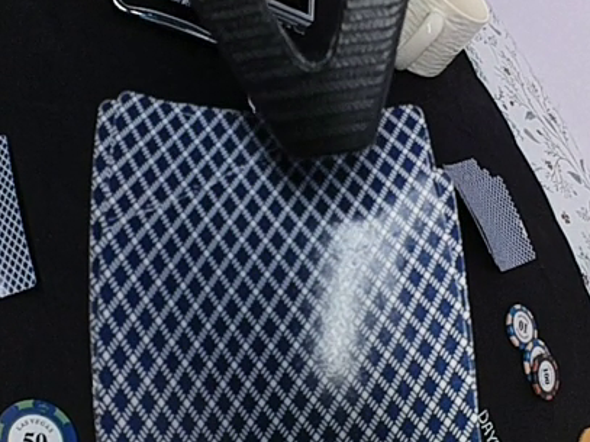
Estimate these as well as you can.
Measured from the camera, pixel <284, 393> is 7.2 centimeters away.
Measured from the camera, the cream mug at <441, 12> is 39.0 centimeters away.
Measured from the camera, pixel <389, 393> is 7.4 centimeters away.
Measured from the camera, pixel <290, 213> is 8.3 centimeters away.
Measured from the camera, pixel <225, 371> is 7.0 centimeters away.
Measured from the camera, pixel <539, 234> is 44.5 centimeters away.
